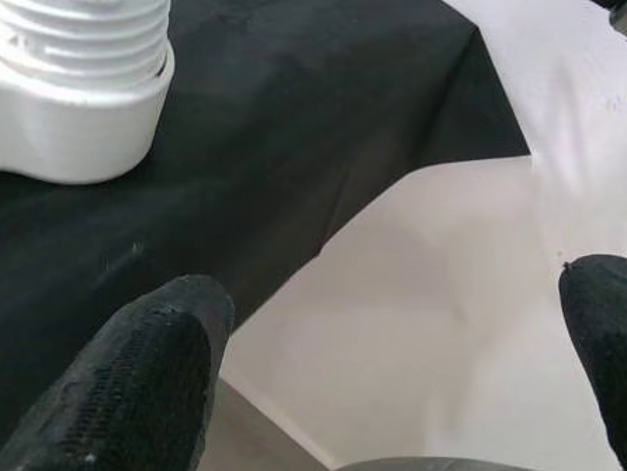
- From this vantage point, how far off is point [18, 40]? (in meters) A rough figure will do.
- about 0.21 m
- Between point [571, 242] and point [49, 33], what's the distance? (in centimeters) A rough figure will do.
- about 44 cm
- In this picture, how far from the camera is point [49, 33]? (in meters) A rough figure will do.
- about 0.20 m
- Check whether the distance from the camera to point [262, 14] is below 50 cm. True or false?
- true
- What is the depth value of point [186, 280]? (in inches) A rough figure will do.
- about 4 in
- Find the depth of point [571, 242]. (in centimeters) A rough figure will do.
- about 49 cm
